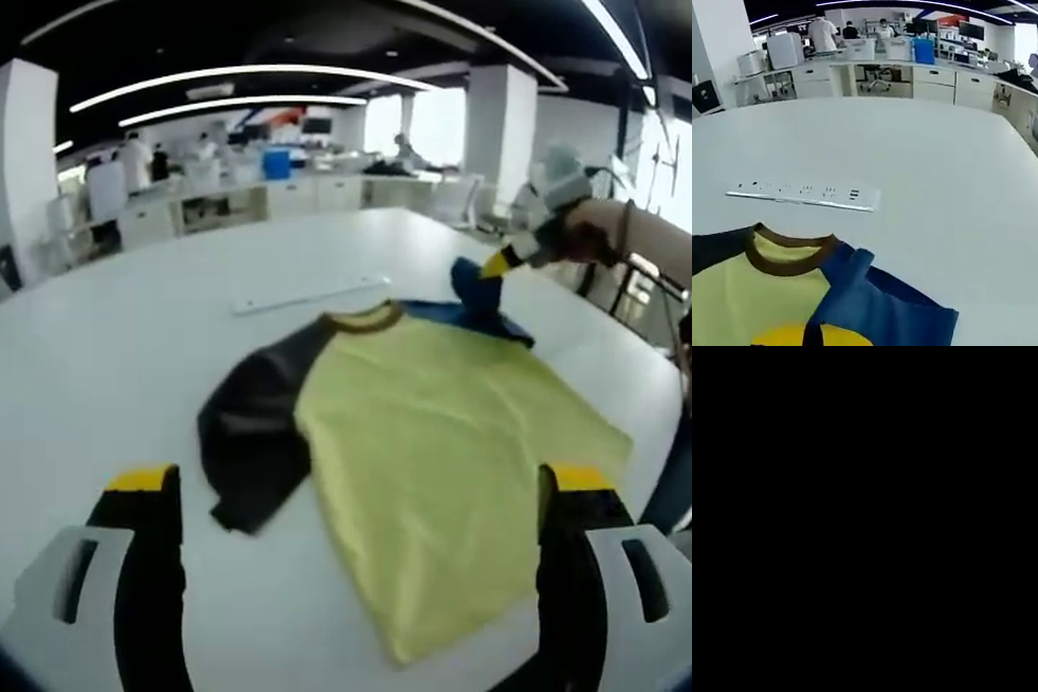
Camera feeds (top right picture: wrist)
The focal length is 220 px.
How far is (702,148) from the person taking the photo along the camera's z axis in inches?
23.31

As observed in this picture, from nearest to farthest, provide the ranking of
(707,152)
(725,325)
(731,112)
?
(725,325)
(707,152)
(731,112)

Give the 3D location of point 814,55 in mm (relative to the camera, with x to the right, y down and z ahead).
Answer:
(-558, -1591, 2625)

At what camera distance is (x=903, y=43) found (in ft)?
6.113

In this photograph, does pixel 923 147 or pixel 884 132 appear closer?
pixel 923 147

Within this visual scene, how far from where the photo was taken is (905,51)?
1.908 m

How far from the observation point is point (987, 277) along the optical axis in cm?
24.1

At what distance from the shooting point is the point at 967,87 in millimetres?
1840

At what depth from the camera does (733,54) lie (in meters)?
2.182

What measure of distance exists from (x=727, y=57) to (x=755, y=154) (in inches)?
98.43

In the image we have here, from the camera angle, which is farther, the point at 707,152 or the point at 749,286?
the point at 707,152

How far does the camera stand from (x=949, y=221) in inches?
12.64

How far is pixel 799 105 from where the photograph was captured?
815 mm

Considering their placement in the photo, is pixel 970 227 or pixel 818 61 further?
pixel 818 61

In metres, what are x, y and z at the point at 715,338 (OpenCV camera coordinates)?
(-0.161, 0.185, 0.156)

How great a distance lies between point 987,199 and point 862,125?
37.4 cm

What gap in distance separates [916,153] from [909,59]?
1.848 meters

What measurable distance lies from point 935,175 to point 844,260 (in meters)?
0.252

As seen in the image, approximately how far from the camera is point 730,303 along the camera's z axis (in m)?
0.198

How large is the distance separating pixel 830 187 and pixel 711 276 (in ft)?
0.802

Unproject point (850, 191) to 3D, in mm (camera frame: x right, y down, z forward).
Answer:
(-23, 31, 377)

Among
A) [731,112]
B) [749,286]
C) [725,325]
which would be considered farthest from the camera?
[731,112]

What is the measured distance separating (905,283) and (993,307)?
4.87 inches
